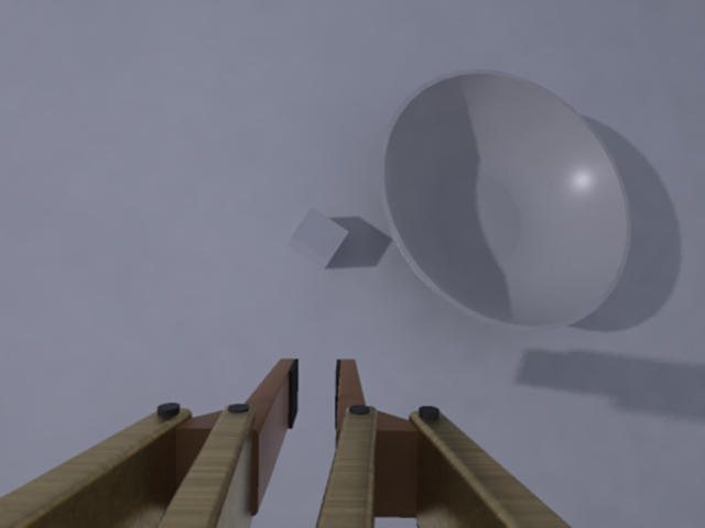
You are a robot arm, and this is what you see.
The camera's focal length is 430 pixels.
Does the end effector need a leftward or rightward shift to align with the surface at <153, 131>?
Options: left | right
left
Would the gripper have to move left or right to meet the surface at <33, 208>?
Options: right | left
left
How far are you from the surface at <51, 284>? Measure from the fingertips.
Options: 10.2 centimeters | 15.1 centimeters
15.1 centimeters
Can you tell how far the surface at <153, 131> is from the camera?
Options: 91.9 centimeters | 178.9 centimeters | 24.2 centimeters | 47.2 centimeters
24.2 centimeters
Is the surface at <33, 208> still farther away than 4 centimeters along the line the tool tip is pointing?
Options: Yes | No
Yes
